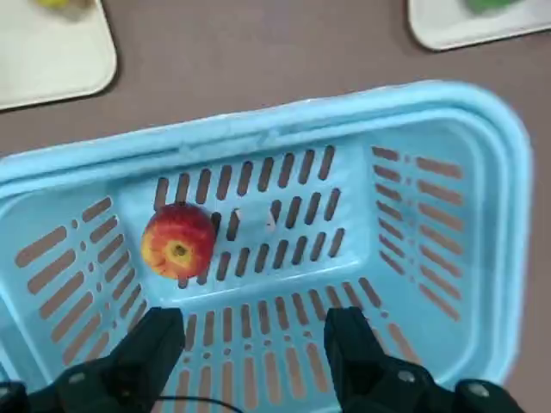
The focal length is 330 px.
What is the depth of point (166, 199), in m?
0.344
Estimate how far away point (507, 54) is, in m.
0.335
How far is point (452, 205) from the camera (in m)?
0.230
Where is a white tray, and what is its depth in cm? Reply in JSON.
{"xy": [56, 58], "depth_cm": 28.9}
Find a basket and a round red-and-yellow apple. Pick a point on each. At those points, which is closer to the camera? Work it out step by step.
Basket: at (380, 201), depth: about 34.1 cm
Round red-and-yellow apple: at (178, 237), depth: about 29.4 cm
Comparison: 29.4 < 34.1
Closer: round red-and-yellow apple
